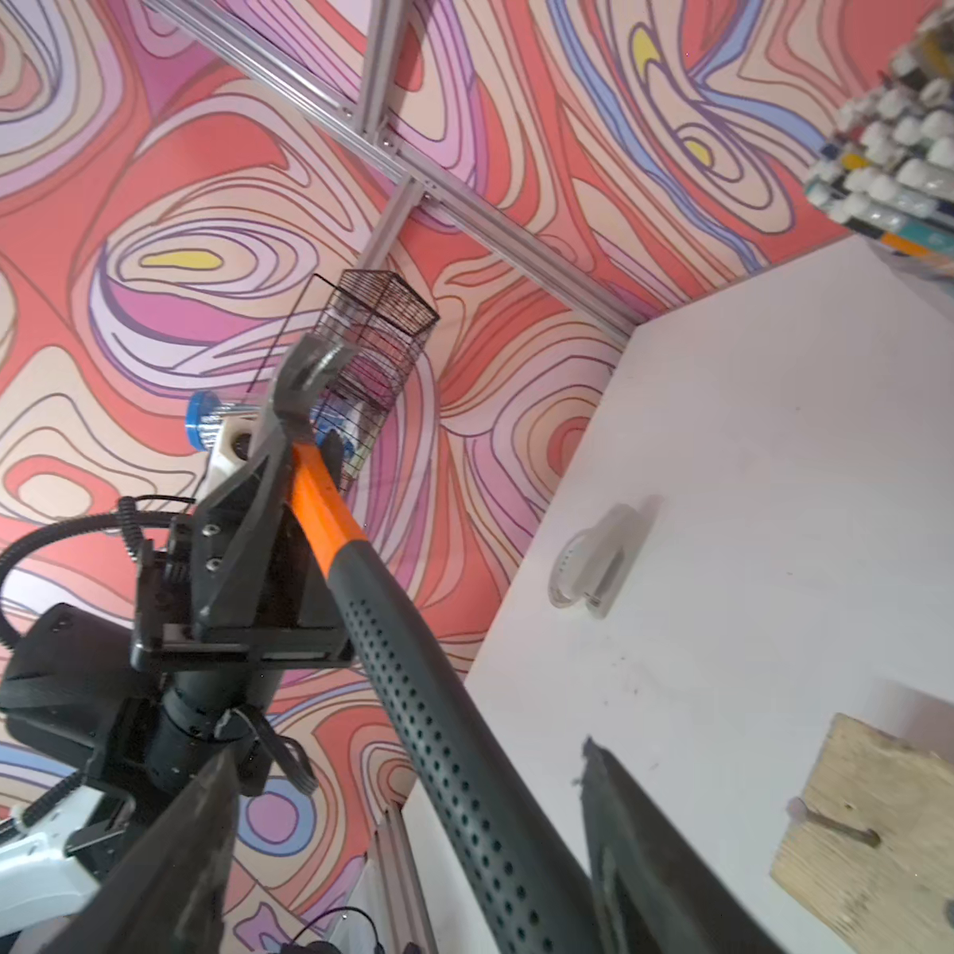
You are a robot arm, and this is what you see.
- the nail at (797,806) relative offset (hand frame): right: 7.1 inches / down: 6.0 inches / forward: 3.9 inches
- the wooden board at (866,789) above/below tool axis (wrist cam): down: 5.2 inches
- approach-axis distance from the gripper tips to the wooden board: 3.6 inches
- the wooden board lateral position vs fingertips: right: 7.8 inches
